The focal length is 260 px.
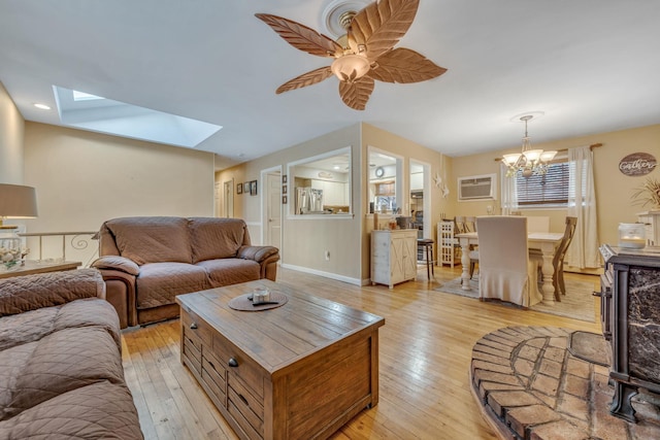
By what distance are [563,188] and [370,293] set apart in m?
4.10

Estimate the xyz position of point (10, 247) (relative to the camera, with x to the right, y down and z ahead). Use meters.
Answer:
(-2.65, 0.23, 2.16)

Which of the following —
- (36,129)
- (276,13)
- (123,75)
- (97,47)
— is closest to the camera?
(276,13)

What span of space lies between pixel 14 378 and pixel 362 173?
354 cm

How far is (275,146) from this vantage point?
5180 mm

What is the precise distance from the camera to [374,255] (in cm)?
387

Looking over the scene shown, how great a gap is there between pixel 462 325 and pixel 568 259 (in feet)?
11.8

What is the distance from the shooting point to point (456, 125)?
3.92 meters

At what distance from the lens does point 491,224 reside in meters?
2.94

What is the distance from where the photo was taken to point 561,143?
15.2ft

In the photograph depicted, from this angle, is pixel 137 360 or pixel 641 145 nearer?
pixel 137 360

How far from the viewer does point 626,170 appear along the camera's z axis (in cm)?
408

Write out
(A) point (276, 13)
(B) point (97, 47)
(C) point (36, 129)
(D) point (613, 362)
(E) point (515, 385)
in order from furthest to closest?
(C) point (36, 129)
(B) point (97, 47)
(A) point (276, 13)
(E) point (515, 385)
(D) point (613, 362)

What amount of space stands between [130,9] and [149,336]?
2.47 metres

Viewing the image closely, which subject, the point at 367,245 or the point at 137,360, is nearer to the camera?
the point at 137,360

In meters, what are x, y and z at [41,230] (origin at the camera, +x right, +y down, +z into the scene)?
(-4.18, 0.15, 3.78)

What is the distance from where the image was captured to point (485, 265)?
10.2 feet

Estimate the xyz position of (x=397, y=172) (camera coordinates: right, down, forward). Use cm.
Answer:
(120, -84, 462)

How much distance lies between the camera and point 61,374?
2.80 ft

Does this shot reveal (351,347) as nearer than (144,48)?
Yes

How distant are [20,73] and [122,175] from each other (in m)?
2.22

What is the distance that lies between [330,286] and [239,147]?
335 centimetres

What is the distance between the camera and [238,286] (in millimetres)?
2125
